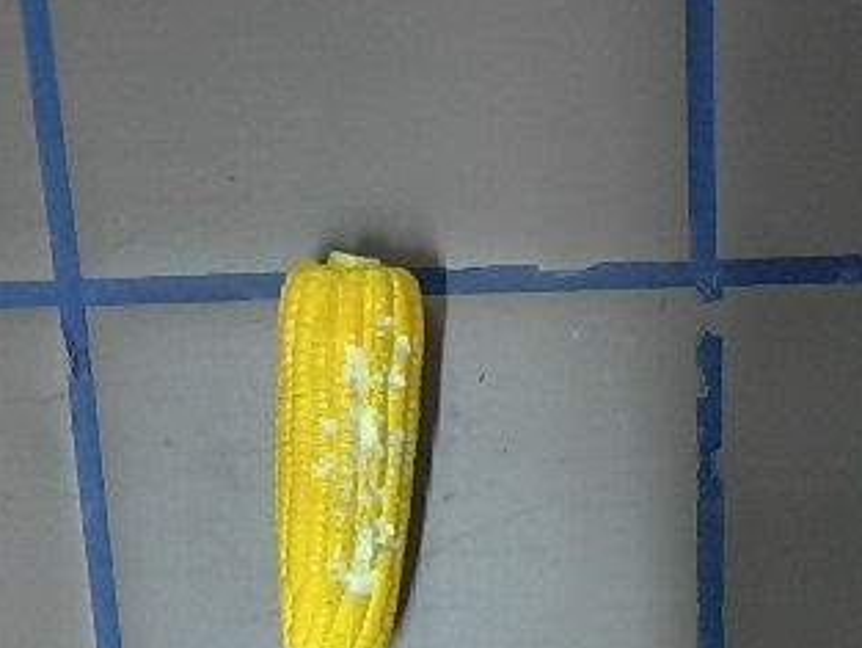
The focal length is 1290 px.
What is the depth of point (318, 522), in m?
0.441
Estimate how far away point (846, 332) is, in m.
0.474
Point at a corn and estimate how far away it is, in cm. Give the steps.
Pixel: (353, 310)
Edge pixels: (275, 496), (410, 501)
Size in the image = sqrt((410 - 275)^2 + (501 - 496)^2) = 135 px
Real size: about 4.6 cm
Distance = focal length * real size / size in the image = 1290 * 4.6 / 135 = 44.0 cm
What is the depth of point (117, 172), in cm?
46.4
